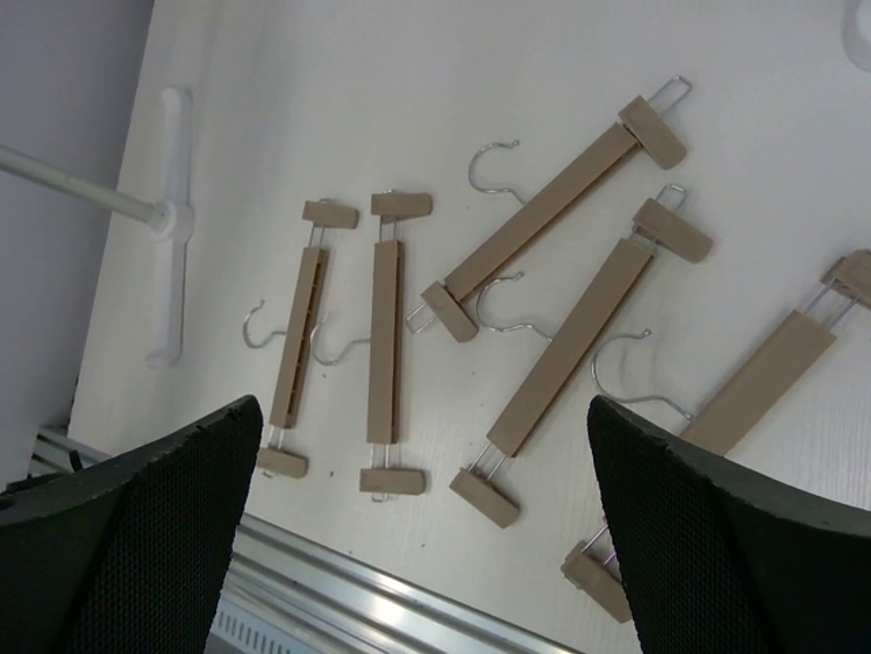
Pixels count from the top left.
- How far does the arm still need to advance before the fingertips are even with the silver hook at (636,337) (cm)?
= 16.8
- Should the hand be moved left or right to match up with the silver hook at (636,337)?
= right
